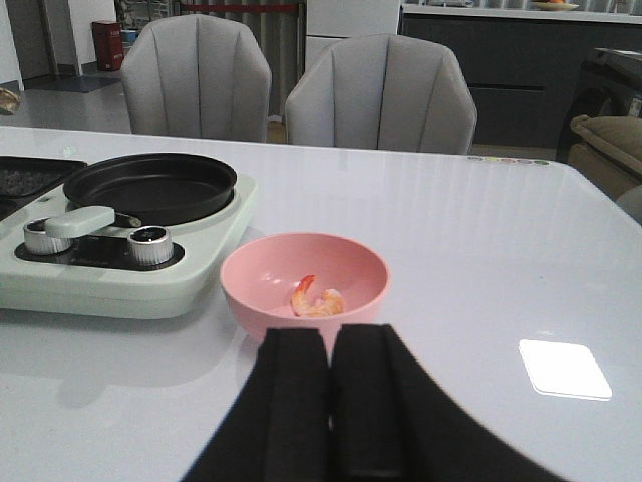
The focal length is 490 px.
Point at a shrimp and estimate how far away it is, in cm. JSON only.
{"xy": [331, 303], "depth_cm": 41.6}
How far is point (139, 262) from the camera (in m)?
0.38
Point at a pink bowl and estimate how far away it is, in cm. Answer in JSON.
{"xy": [262, 273], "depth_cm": 42.3}
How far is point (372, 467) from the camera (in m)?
0.07
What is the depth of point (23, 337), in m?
0.39
